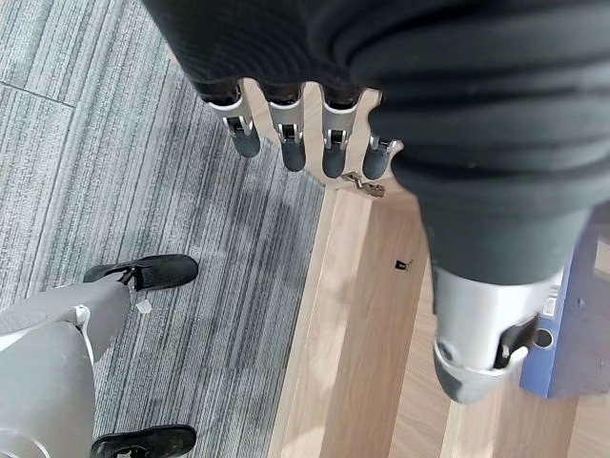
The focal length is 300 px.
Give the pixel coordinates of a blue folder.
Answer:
[572,315]

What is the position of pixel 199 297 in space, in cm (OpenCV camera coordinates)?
(-23.5, 10.9, 63.0)

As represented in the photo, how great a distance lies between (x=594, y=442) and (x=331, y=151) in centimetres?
70.3

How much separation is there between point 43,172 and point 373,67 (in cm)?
65.0

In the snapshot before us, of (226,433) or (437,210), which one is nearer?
(437,210)

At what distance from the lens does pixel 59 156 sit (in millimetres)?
515

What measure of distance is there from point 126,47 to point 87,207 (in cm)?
30.1

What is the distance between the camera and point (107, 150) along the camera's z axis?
21.43 inches

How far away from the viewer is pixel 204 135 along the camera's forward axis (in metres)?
0.615

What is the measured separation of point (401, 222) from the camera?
80.2cm

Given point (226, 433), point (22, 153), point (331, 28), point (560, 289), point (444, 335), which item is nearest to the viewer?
point (331, 28)

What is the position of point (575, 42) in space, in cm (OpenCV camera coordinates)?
(3.8, -2.9, 4.3)

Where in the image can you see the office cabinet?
[354, 315]

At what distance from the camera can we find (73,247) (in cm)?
53.0

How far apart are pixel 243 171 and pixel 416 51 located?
640mm

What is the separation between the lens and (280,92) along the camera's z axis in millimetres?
124

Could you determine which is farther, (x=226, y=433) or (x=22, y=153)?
(x=226, y=433)

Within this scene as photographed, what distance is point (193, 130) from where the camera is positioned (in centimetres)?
60.5

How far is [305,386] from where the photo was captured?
2.308 feet
